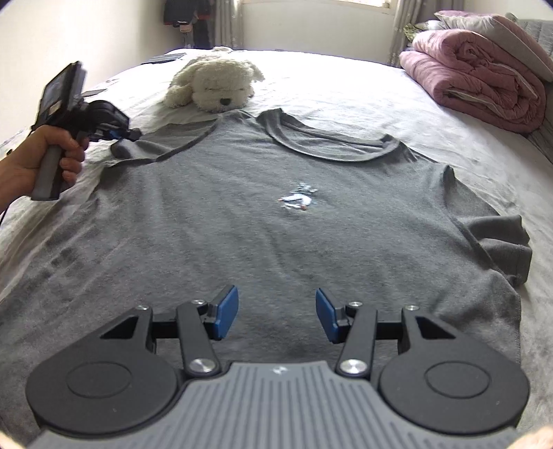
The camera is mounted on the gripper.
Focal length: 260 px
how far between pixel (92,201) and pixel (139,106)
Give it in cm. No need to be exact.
40 cm

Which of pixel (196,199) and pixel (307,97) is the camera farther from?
pixel (307,97)

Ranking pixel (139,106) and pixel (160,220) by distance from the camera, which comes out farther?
pixel (139,106)

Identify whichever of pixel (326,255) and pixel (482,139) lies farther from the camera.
pixel (482,139)

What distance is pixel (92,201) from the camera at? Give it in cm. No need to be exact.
27 cm

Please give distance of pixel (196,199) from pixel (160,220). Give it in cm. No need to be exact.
5 cm

